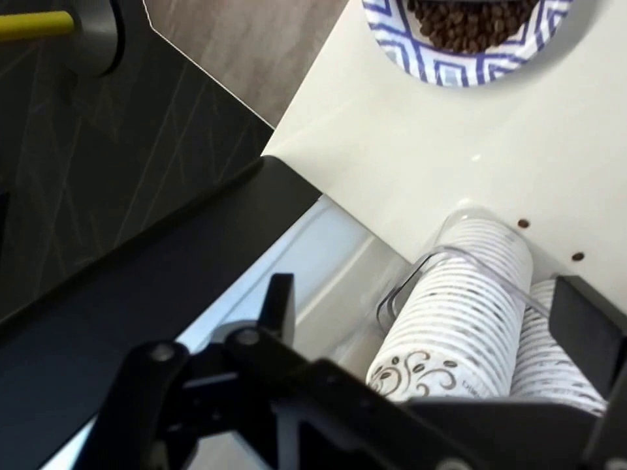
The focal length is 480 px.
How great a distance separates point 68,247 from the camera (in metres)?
2.312

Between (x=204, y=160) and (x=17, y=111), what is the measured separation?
2.937 feet

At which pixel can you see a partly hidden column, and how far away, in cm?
[546, 365], 32.6 cm

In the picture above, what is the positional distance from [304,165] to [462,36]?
7.88 inches

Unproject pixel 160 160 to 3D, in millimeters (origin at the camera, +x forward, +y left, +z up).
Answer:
(1796, 565, 274)

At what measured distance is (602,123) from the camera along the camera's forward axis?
0.368 m

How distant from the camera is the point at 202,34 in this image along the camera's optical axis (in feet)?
4.820

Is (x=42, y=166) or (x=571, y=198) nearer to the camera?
(x=571, y=198)

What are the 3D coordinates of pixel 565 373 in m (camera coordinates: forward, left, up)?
(0.316, -0.170, -0.093)

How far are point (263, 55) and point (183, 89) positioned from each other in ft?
1.069

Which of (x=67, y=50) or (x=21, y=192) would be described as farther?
(x=21, y=192)

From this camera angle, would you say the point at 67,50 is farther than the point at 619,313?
Yes

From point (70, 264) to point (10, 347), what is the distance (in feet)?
7.659

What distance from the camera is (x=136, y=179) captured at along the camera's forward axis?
6.208 feet

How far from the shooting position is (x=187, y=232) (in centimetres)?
39.2

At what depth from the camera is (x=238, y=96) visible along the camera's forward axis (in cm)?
152.7

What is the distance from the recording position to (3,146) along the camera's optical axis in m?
2.137

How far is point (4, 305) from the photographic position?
9.313 feet
